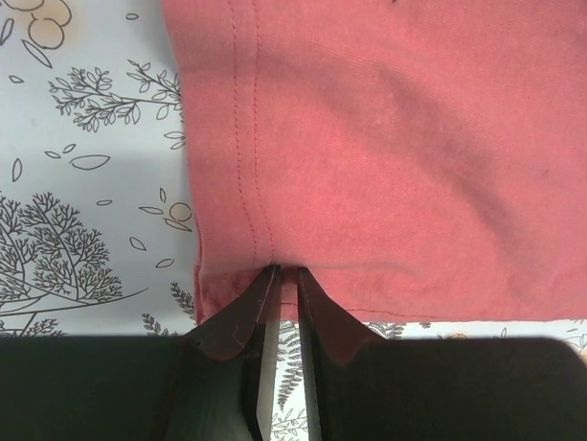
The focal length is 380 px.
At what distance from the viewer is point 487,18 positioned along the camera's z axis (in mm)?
127

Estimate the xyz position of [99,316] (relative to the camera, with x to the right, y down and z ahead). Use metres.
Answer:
(-0.074, 0.036, 0.140)

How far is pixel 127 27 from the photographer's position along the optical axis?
103mm

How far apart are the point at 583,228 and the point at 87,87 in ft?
0.71

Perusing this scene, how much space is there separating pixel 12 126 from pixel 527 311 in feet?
0.78

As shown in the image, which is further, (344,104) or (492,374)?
(344,104)

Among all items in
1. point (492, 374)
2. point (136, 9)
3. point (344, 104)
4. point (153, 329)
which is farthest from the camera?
point (153, 329)

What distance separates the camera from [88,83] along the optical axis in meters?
0.11

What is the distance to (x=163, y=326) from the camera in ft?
0.49

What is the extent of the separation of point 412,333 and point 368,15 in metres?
0.14

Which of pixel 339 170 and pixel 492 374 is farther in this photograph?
pixel 339 170

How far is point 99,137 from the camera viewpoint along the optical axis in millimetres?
113

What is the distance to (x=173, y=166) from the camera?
0.402 ft

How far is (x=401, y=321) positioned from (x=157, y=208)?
0.12 meters

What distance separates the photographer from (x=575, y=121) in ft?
0.50

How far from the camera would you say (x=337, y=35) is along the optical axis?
0.12 meters

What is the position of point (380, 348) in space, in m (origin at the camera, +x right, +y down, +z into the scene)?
(0.008, 0.011, 0.033)

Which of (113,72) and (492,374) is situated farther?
(113,72)

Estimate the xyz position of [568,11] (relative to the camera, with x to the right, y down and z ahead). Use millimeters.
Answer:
(96, -73, 132)

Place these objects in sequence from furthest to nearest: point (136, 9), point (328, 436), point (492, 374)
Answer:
point (136, 9)
point (328, 436)
point (492, 374)

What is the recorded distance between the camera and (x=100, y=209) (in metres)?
0.12

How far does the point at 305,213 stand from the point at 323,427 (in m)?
0.09

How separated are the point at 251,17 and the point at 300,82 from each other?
0.02 metres
